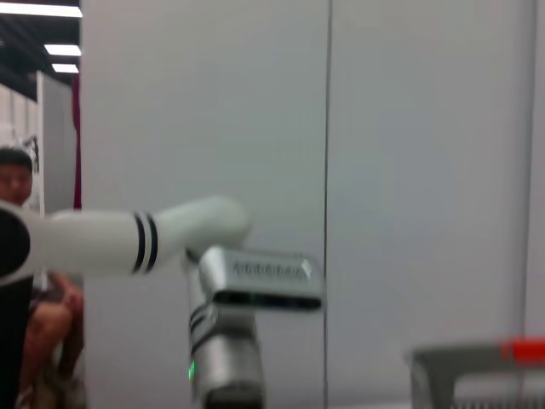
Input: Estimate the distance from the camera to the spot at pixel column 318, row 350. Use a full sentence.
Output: The camera's distance to the spot at pixel column 318, row 350 comes out to 86 centimeters.
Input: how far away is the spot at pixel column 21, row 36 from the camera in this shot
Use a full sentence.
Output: Seen from the camera, the spot at pixel column 21, row 36 lies at a depth of 300 centimeters.
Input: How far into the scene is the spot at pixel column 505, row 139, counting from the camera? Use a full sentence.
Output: The distance from the camera to the spot at pixel column 505, row 139 is 86 centimeters.
